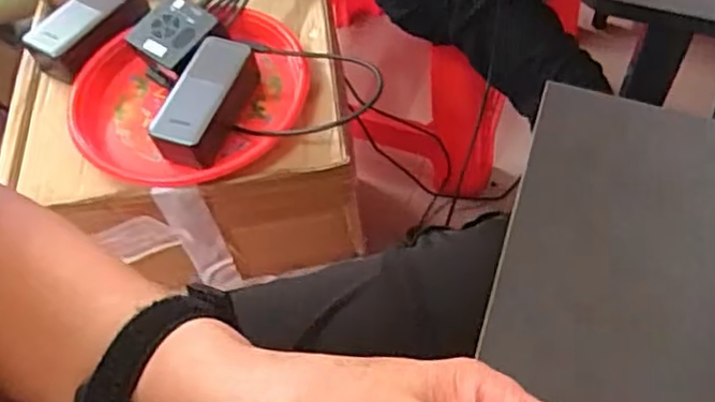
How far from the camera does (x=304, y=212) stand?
77.4 centimetres

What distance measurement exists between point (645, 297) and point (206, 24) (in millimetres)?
558

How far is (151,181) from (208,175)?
0.053 m

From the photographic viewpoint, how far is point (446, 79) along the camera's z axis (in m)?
1.110

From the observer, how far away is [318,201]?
2.495ft

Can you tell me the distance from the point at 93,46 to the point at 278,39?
0.192 meters

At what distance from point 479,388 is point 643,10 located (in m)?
0.316

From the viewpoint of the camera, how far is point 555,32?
763 millimetres

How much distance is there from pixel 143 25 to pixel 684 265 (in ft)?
2.015

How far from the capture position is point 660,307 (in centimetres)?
32.5

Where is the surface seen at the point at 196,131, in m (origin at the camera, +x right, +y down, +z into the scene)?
(-0.151, -0.069, 0.681)

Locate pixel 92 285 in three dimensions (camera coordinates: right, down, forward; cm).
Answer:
(-9.9, 3.1, 28.2)

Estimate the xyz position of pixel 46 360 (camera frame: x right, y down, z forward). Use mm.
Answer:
(-116, 60, 286)

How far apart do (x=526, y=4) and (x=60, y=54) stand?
512mm

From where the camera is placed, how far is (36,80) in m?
0.790

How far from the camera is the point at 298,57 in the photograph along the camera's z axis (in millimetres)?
729

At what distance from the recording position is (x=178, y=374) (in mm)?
227

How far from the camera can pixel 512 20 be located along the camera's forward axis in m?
0.767

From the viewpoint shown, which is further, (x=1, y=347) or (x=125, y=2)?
(x=125, y=2)
